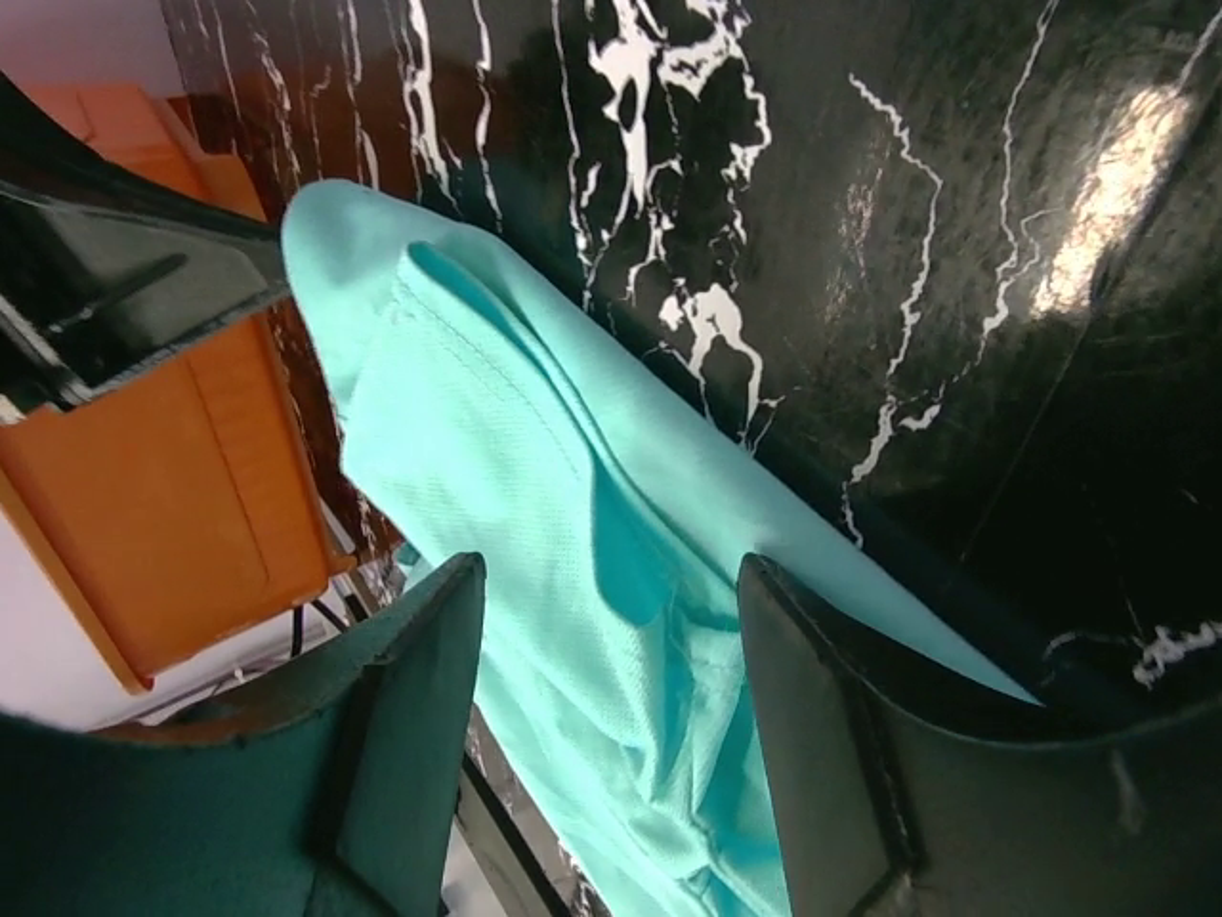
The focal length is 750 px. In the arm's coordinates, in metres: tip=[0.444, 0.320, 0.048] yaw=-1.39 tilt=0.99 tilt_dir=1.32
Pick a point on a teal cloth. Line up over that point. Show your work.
Teal cloth: pixel (506, 434)
Where the gripper would land: (695, 526)
Error right in the picture ≈ -0.065 m
Error up in the picture ≈ -0.001 m
Picture right, in the arm's axes = (cos(yaw), sin(yaw)) = (cos(-1.39), sin(-1.39)) = (0.180, -0.984)
Picture up, in the arm's axes = (-sin(yaw), cos(yaw)) = (0.984, 0.180)
Move = error right × picture right + error up × picture up = -0.065 × (0.180, -0.984) + (-0.001) × (0.984, 0.180) = (-0.013, 0.064) m
New position = tip + move = (0.444, 0.320) + (-0.013, 0.064) = (0.431, 0.384) m
Distance to move = √((-0.013)² + 0.064²) = 0.065 m
Lined up before the move (within 0.02 m)? 0.065 ≥ 0.02, so no
